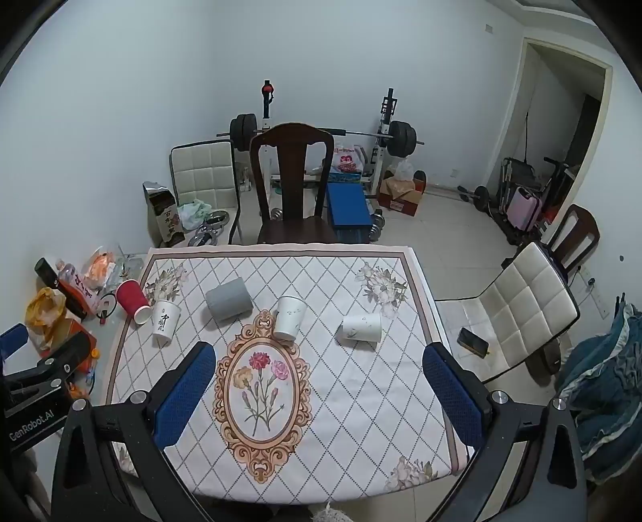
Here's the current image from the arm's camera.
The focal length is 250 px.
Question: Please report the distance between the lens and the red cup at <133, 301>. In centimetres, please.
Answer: About 51.7 centimetres

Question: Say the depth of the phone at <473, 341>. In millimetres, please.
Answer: About 874 millimetres

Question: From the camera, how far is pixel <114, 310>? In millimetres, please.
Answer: About 562 millimetres

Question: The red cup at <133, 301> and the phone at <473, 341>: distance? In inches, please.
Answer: About 47.9 inches

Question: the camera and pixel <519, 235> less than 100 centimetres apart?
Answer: No

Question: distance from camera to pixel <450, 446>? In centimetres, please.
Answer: About 39.5 centimetres

